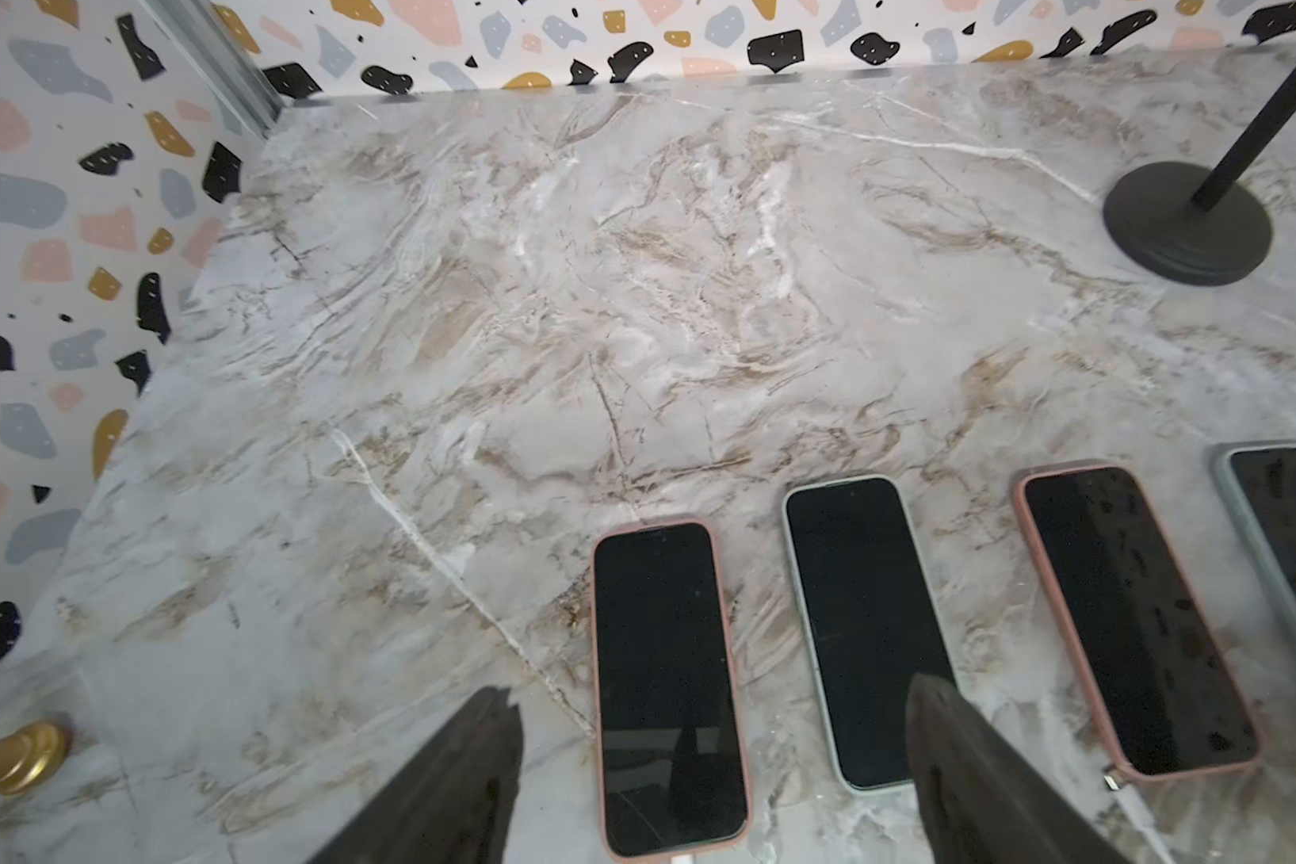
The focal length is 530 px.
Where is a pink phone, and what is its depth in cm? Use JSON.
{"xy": [673, 779], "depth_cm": 25.9}
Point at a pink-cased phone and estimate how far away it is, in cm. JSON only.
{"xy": [1080, 465], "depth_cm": 33.6}
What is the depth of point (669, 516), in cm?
32.7
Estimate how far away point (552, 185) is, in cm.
45.6
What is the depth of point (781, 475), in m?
0.337
